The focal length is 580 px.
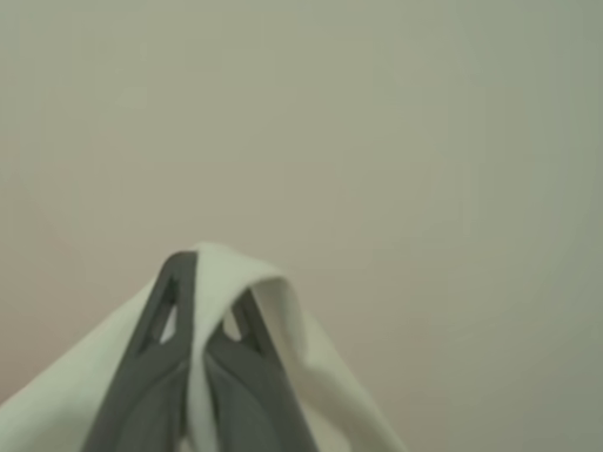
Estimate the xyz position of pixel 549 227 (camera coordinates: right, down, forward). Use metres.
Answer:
(0.128, 0.001, 0.321)

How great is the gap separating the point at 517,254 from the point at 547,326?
0.145ft

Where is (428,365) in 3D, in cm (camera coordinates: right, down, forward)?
(7.1, 7.9, 33.5)

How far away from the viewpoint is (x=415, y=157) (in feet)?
1.084

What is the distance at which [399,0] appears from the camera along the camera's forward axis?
0.324 metres

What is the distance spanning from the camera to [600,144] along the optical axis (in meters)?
0.315

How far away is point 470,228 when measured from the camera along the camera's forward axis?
0.326 m

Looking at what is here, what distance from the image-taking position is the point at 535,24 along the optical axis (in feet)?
1.030

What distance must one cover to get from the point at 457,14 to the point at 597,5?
0.213ft

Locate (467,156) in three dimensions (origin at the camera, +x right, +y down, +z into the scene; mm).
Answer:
(87, -37, 326)

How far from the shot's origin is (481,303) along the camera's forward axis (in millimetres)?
330

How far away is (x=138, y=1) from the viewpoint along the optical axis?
1.172 ft

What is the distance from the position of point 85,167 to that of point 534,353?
29.4 cm

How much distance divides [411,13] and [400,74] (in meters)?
0.032

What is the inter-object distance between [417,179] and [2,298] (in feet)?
0.931

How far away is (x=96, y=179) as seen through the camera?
367 millimetres

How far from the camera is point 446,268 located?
329 millimetres
